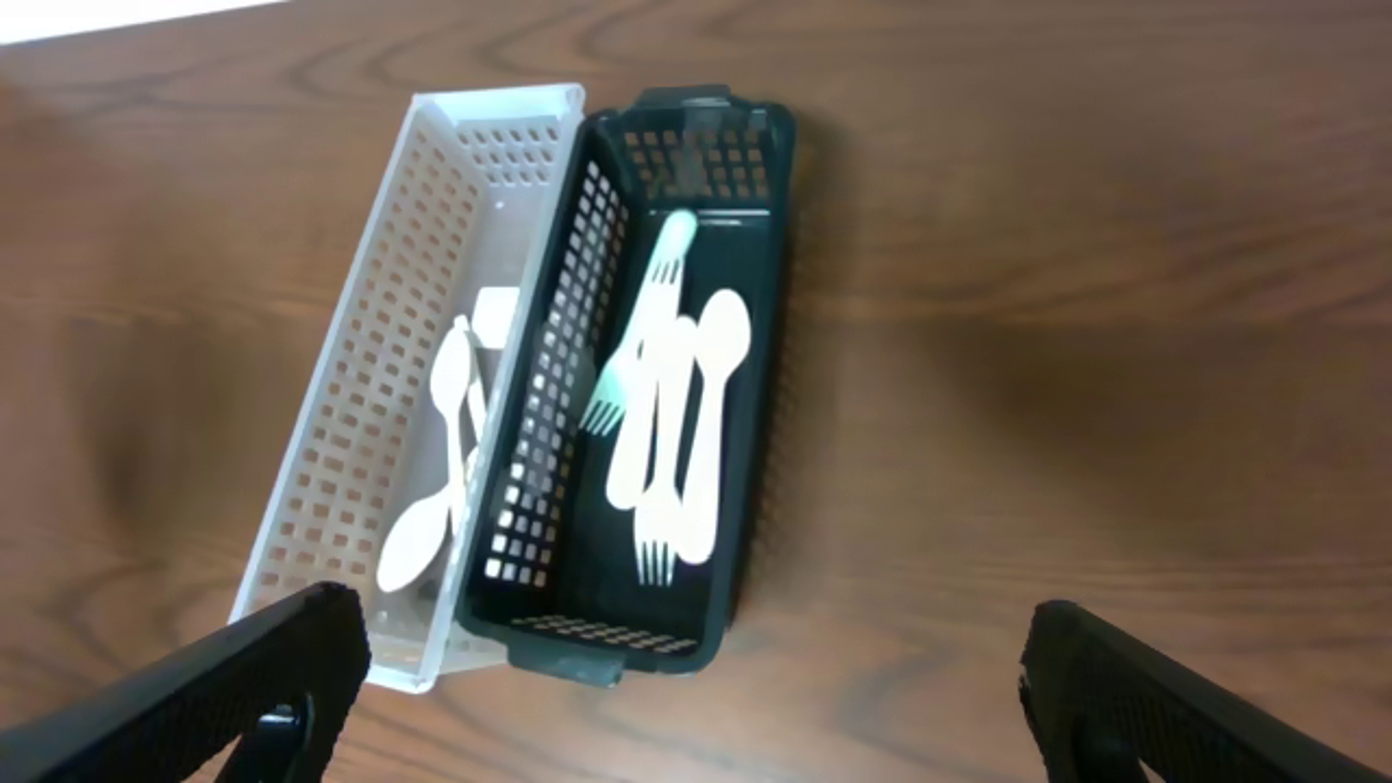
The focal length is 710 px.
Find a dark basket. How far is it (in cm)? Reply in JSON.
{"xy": [688, 151], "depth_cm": 41.6}
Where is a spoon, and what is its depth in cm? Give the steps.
Pixel: (723, 329)
Endpoints: (702, 563), (727, 290)
Size in the image = √((727 - 702)² + (563 - 290)²) = 274 px
True size ≈ 15.9 cm
Depth = focal length · true size / size in the image = 710 · 15.9 / 274 = 41.2 cm
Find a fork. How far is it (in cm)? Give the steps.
Pixel: (660, 294)
Endpoints: (599, 434), (693, 214)
Size in the image = √((693 - 599)² + (434 - 214)²) = 239 px
True size ≈ 15.4 cm
Depth = focal length · true size / size in the image = 710 · 15.4 / 239 = 45.7 cm
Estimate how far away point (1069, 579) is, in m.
0.338
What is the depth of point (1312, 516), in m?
0.322
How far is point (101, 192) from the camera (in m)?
0.650
